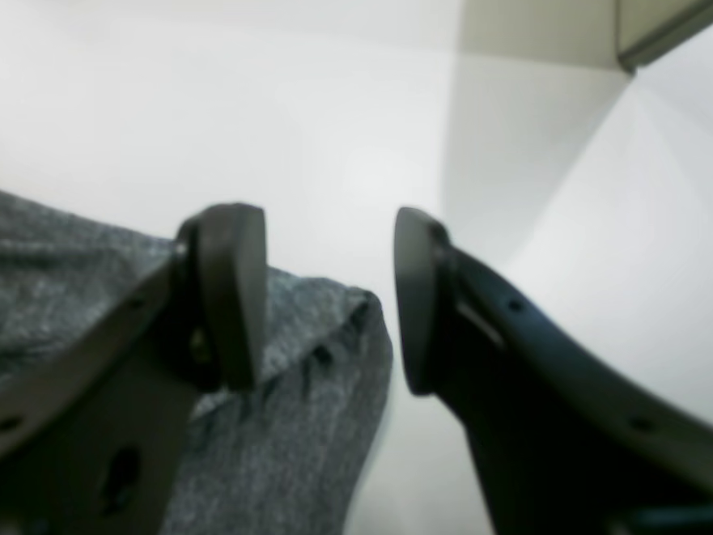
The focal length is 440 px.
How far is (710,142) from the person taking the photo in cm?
43.1

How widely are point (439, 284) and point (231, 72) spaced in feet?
0.66

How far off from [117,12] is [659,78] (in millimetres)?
443

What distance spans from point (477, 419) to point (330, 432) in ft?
0.48

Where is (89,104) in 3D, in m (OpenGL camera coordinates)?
(-0.126, 0.077, -0.202)

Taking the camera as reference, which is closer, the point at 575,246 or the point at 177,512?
the point at 177,512

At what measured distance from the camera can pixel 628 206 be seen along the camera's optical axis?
35.4 cm

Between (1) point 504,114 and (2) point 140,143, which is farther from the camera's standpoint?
(1) point 504,114

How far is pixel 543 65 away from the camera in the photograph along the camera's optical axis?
0.35 metres

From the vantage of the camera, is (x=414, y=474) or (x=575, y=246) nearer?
(x=414, y=474)

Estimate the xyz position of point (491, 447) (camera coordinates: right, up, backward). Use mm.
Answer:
(24, -32, -81)

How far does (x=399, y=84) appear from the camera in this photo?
0.924 ft

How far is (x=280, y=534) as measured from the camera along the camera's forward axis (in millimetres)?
197

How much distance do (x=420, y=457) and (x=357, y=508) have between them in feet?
0.14

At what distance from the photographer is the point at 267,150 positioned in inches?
9.23

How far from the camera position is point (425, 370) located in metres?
0.10

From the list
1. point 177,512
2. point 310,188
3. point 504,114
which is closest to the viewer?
point 177,512

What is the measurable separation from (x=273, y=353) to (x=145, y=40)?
0.17 meters

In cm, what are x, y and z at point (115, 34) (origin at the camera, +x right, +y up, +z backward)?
(-12.0, 11.6, -21.4)

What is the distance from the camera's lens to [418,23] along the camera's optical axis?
0.30 m

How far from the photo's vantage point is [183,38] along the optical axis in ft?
0.75

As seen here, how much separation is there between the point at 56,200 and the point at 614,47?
1.437 feet

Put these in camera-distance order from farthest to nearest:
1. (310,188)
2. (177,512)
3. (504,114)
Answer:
(504,114)
(310,188)
(177,512)
